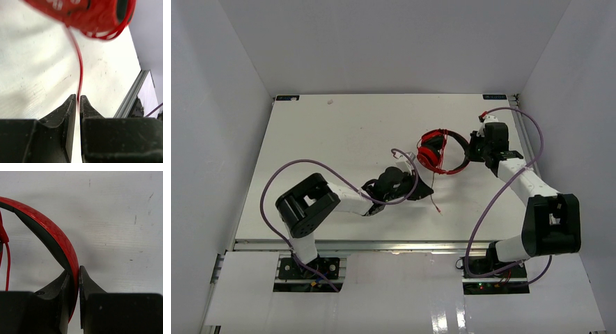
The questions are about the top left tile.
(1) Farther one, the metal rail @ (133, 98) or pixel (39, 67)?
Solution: The metal rail @ (133, 98).
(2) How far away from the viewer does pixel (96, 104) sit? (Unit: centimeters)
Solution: Roughly 28.5 cm.
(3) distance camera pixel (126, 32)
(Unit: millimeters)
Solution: Roughly 438 mm.
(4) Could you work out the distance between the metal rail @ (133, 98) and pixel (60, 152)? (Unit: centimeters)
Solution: Roughly 40.4 cm.
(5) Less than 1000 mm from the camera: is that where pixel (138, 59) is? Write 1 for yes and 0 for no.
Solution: 1
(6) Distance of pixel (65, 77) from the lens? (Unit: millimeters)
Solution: Roughly 229 mm.
